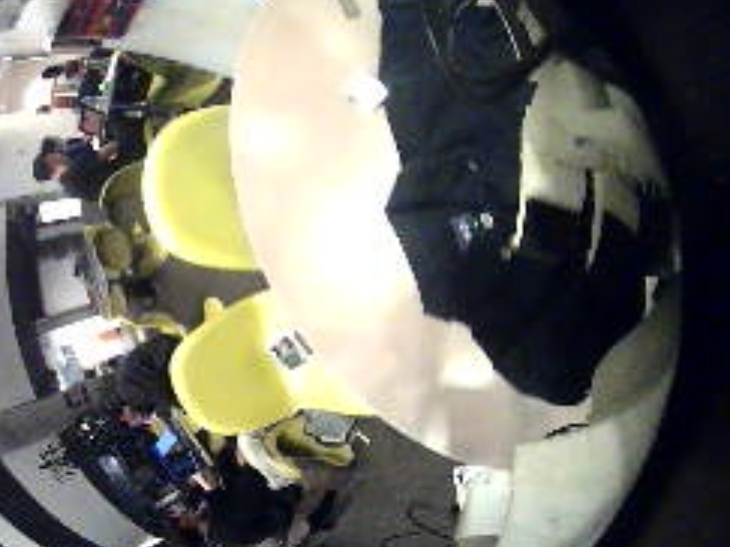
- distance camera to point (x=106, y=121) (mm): 638
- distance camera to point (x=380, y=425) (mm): 1232
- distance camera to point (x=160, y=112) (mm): 1107
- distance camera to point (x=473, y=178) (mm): 199
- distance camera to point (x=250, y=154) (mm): 297
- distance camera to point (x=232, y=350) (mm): 657
